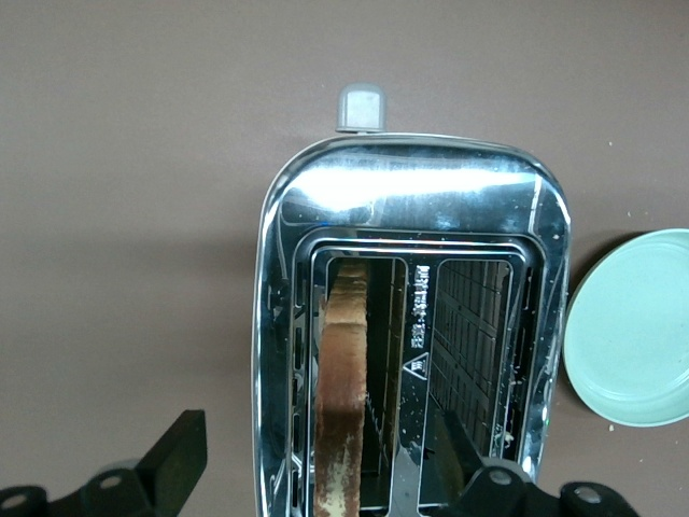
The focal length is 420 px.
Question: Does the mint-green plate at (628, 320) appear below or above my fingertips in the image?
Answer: above

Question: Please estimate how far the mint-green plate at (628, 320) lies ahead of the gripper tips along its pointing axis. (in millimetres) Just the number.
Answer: 247

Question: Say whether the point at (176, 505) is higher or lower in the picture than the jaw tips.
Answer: lower

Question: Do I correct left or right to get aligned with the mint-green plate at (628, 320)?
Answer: right

